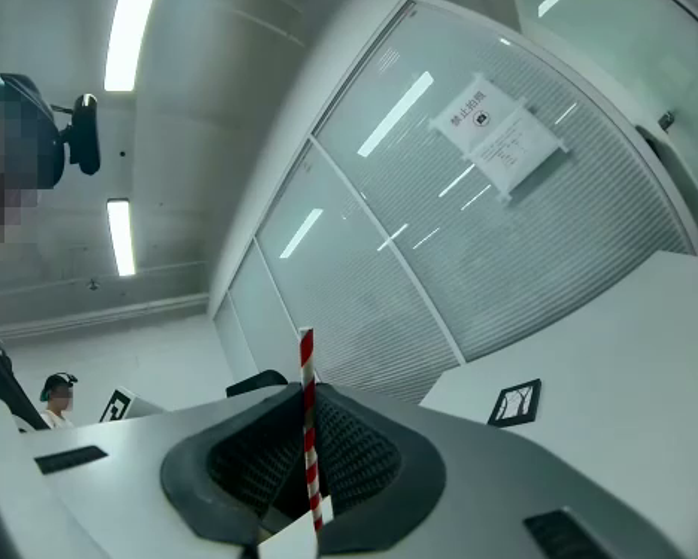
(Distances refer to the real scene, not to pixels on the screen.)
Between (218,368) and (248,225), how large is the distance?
7.828ft

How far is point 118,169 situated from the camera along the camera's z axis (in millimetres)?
1560

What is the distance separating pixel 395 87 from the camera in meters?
0.98

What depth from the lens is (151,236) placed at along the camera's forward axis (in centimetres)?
238.7

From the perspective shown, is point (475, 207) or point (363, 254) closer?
point (475, 207)

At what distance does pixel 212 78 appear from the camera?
1.44m

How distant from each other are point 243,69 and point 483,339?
2841 millimetres

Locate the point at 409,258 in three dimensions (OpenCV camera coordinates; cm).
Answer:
(30.5, -10.3, 113.2)

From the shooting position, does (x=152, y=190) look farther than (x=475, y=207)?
Yes

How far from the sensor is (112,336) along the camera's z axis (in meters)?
2.22

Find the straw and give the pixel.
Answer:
(309, 428)

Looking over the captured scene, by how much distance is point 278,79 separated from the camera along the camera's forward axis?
1.51 meters

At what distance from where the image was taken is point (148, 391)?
2.22m

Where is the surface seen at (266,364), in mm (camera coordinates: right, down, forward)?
(-868, 930, 2232)

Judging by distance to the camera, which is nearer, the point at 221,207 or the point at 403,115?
the point at 403,115

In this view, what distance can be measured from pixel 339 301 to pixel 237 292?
5.286 ft

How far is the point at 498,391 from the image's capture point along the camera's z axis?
1.930ft

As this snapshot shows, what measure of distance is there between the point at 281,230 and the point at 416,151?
119.6 centimetres
